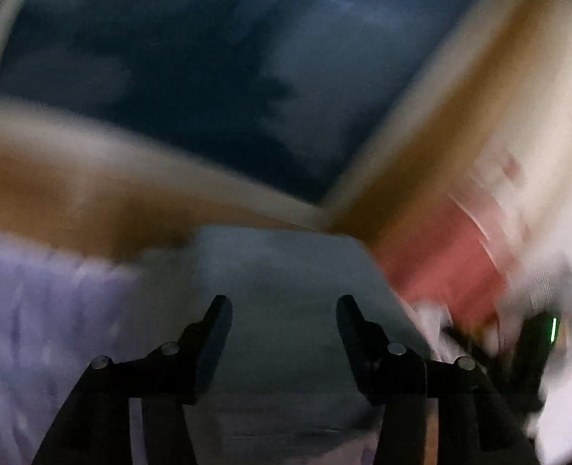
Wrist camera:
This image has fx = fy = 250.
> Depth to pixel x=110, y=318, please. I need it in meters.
0.20 m
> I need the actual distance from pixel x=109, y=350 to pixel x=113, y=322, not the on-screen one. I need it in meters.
0.03 m
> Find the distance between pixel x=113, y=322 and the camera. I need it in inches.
8 in
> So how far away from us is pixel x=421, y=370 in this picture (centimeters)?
6 cm
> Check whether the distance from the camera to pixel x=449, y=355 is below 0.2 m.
No
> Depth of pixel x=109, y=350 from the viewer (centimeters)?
18 cm
